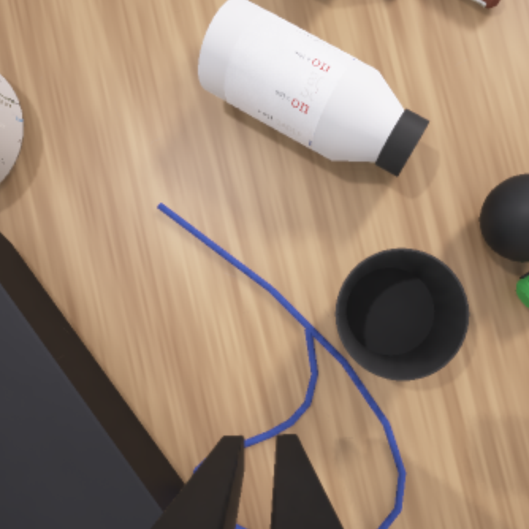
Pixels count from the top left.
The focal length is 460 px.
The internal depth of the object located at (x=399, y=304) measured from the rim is 1.6 inches.
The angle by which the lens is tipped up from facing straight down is 9°.
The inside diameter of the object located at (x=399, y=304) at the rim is 2.2 inches.
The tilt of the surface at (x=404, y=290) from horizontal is 0°.
